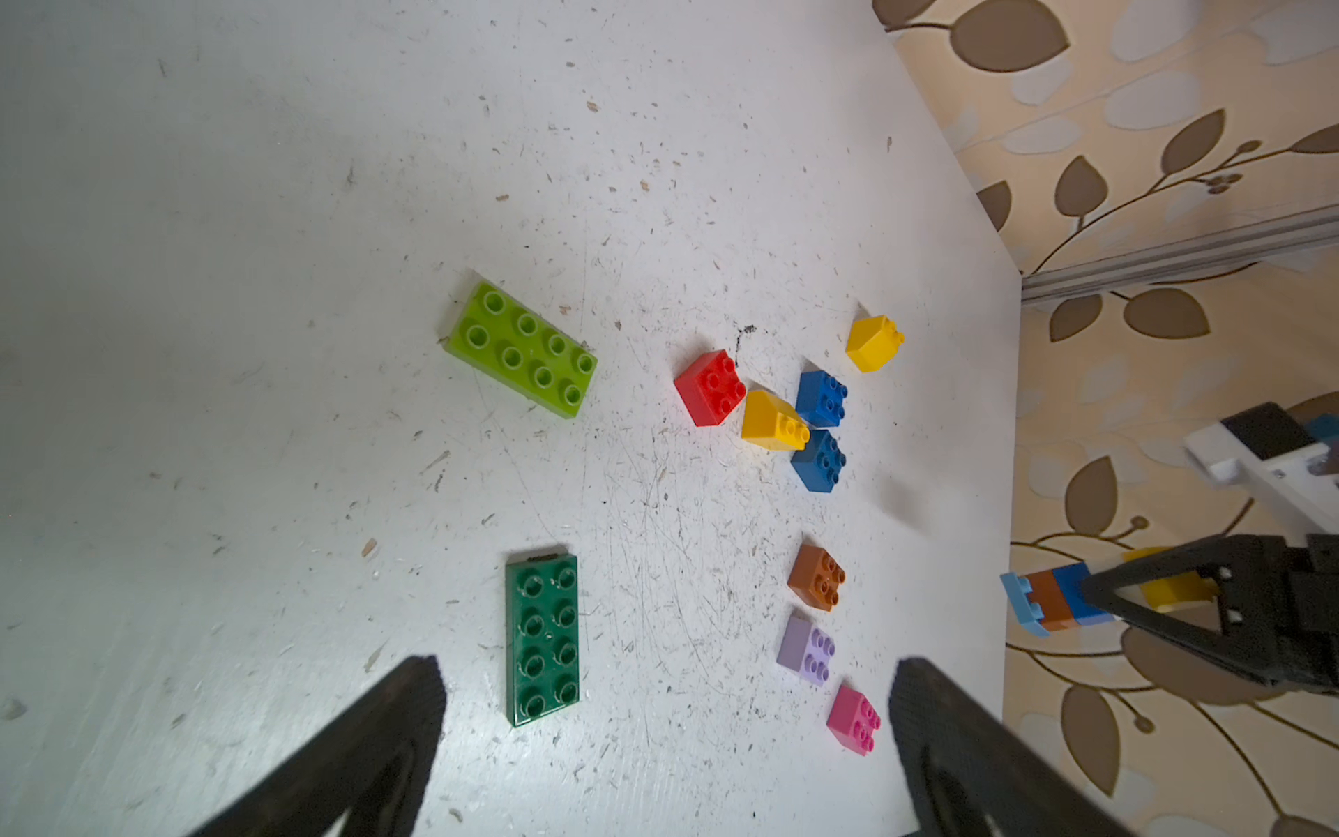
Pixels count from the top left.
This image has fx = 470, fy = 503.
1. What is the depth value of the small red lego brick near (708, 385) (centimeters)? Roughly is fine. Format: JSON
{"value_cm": 26}
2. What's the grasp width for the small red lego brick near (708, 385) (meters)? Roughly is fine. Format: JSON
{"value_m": 0.04}
